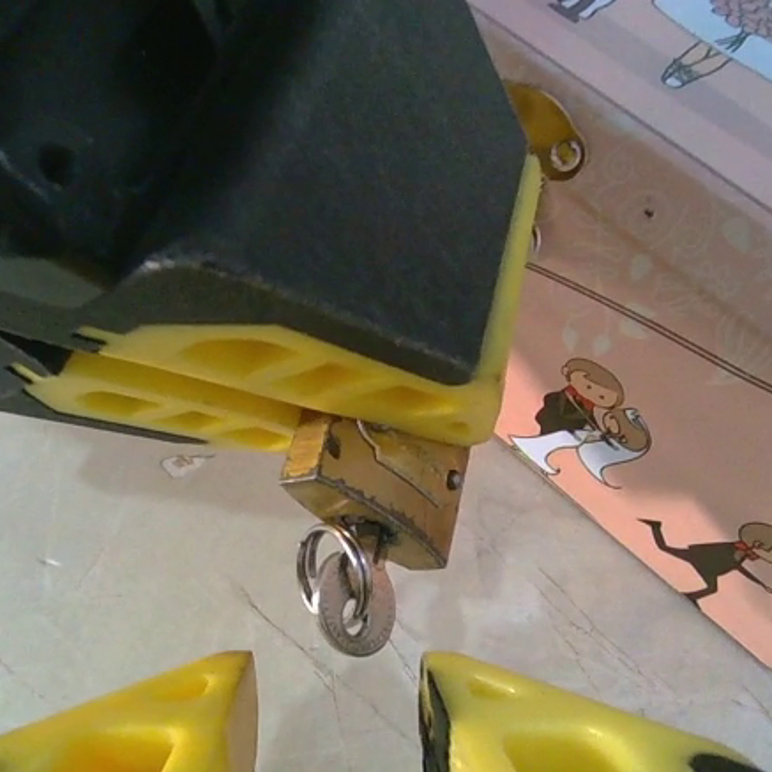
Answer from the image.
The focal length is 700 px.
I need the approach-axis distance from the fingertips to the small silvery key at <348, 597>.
0.5in
